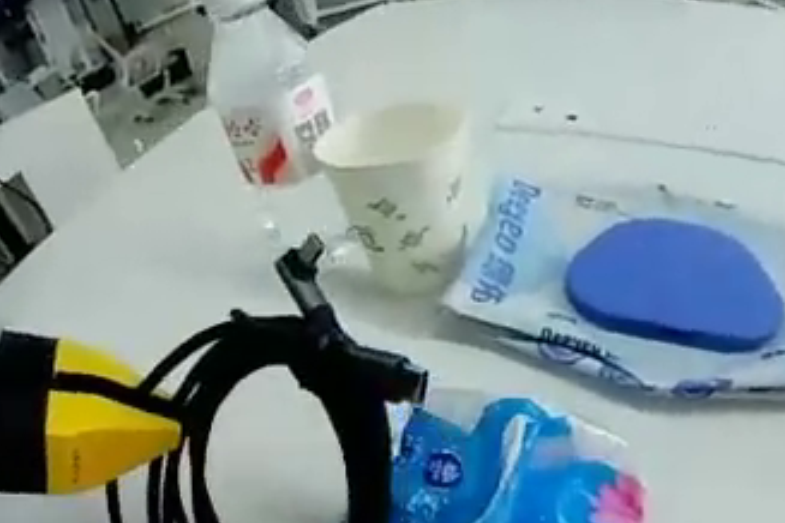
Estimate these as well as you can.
### With respect to the image's vertical axis, is the plastic bottle at x=272, y=104 displaced down or up from the paper cup at x=406, y=207?
up

### To get to the paper cup at x=406, y=207 in this view, which way must the plastic bottle at x=272, y=104 slide, left or right?
right

### Suppose the fingers open to 9.6 cm. Is the paper cup at x=406, y=207 too wide to slip between them?
no

